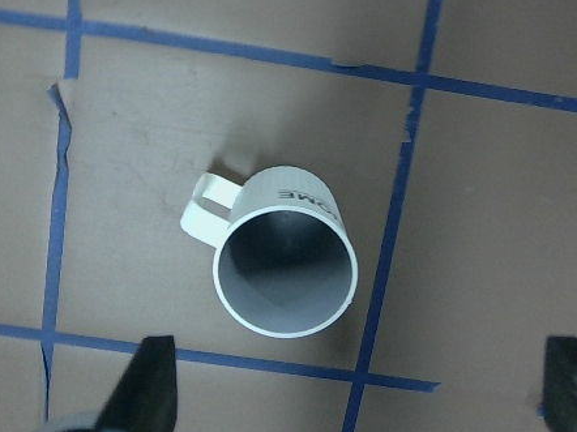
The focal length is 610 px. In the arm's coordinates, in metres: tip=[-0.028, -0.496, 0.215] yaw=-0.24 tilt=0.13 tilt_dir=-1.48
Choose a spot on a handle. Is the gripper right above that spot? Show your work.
Handle: pixel (205, 223)
Going straight down, the gripper lands at: (315, 141)
Offset right in the picture ≈ -0.070 m
Offset up in the picture ≈ -0.050 m
Picture right, in the arm's axes = (cos(yaw), sin(yaw)) = (cos(-0.24), sin(-0.24)) = (0.971, -0.238)
Picture up, in the arm's axes = (-sin(yaw), cos(yaw)) = (0.238, 0.971)
Move = offset right × picture right + offset up × picture up = -0.070 × (0.971, -0.238) + (-0.050) × (0.238, 0.971) = (-0.080, -0.032) m
New position = tip + move = (-0.028, -0.496) + (-0.080, -0.032) = (-0.108, -0.528) m
Distance to move = √((-0.080)² + (-0.032)²) = 0.086 m
Lined up (within 0.02 m)? 0.086 ≥ 0.02, so no
